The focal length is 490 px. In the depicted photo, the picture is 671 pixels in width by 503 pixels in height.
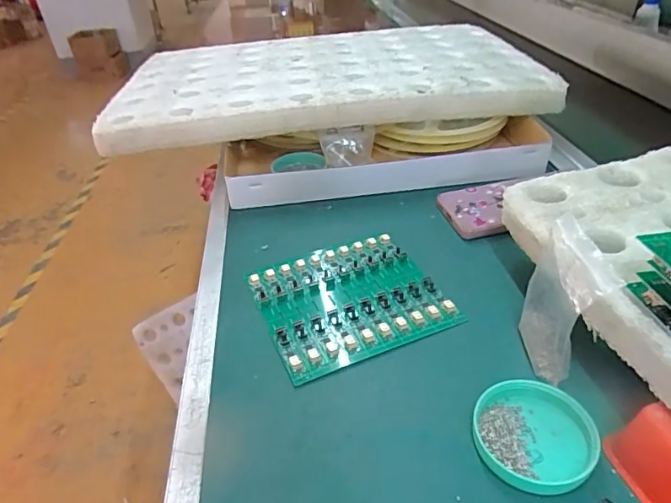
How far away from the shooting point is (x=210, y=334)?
0.375 m

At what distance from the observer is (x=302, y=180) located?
0.503 m

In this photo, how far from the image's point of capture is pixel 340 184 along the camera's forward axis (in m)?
0.512

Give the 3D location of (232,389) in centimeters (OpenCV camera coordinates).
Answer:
(-7.0, 9.3, 33.0)

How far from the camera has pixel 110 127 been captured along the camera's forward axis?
1.837 ft

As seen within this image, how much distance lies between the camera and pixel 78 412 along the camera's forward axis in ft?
4.208

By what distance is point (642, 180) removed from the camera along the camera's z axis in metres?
0.373

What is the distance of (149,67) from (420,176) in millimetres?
480

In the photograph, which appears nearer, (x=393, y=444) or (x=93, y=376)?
(x=393, y=444)

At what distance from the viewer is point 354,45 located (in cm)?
73.6

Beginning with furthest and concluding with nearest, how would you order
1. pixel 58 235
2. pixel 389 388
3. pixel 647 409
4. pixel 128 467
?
pixel 58 235, pixel 128 467, pixel 389 388, pixel 647 409

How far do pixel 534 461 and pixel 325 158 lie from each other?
15.27 inches

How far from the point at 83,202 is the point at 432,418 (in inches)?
89.90

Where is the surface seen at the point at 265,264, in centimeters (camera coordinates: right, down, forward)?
(-6.3, 1.2, 43.9)

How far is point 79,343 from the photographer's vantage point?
4.846 ft

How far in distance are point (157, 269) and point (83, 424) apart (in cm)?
67.1

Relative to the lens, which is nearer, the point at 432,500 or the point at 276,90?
the point at 432,500

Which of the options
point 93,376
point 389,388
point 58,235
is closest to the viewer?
point 389,388

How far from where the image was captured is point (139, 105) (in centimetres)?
60.6

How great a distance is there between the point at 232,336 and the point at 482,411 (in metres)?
0.187

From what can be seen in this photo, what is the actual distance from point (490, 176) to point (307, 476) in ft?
1.222

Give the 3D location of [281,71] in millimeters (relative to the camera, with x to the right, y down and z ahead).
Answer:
(-72, -244, 660)

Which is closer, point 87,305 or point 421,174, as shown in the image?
point 421,174
